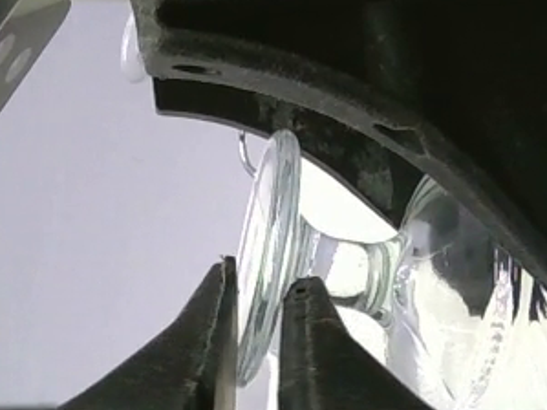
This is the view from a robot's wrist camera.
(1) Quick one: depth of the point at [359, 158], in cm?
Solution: I'd estimate 19.0 cm.
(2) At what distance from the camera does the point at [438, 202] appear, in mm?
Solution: Looks like 189 mm.
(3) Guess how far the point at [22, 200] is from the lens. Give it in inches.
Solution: Its depth is about 24.7 in.
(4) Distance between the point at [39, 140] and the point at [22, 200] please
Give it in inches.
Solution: Looks like 2.2 in.
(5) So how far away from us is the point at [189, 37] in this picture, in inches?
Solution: 3.9 in from the camera.
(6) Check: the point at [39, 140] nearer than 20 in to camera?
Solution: no
